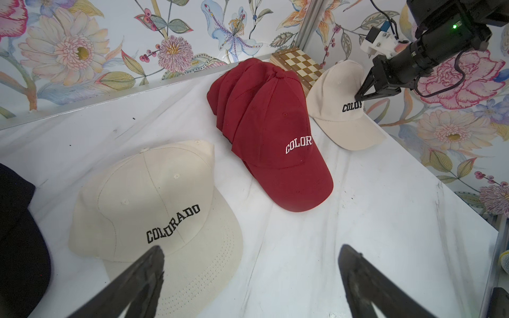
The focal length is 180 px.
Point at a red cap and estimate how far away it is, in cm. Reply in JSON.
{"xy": [274, 146], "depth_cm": 30.5}
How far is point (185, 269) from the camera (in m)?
0.253
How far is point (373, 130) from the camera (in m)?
0.499
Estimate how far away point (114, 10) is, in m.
0.326
